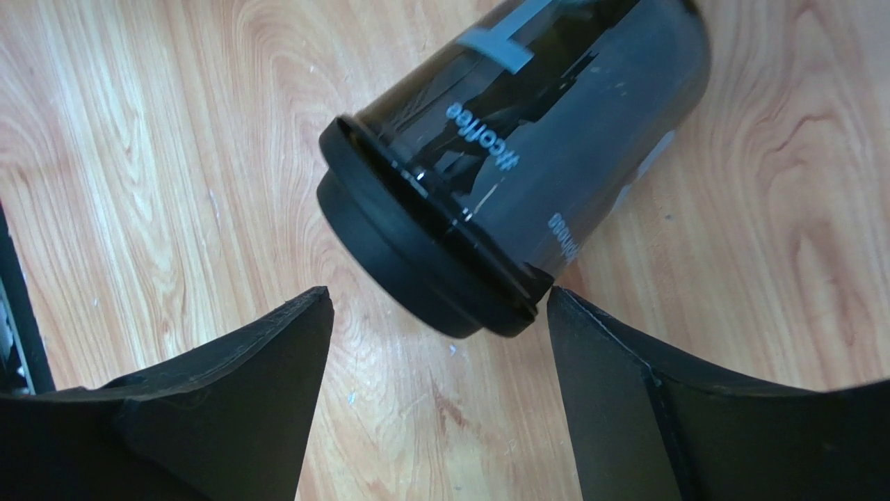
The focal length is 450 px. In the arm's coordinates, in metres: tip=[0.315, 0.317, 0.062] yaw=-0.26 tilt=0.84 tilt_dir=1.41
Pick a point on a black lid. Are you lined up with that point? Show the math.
Black lid: pixel (462, 305)
Spot straight below the gripper: (437, 300)
Error right in the picture ≈ 0.011 m
Error up in the picture ≈ 0.004 m
Picture right, in the arm's axes = (cos(yaw), sin(yaw)) = (cos(-0.26), sin(-0.26)) = (0.966, -0.257)
Picture up, in the arm's axes = (-sin(yaw), cos(yaw)) = (0.257, 0.966)
Move = error right × picture right + error up × picture up = 0.011 × (0.966, -0.257) + 0.004 × (0.257, 0.966) = (0.012, 0.001) m
Goal = tip + move = (0.315, 0.317) + (0.012, 0.001) = (0.327, 0.318) m
Distance to move = √(0.012² + 0.001²) = 0.012 m
Lined up (within 0.02 m)? 0.012 < 0.02, so yes
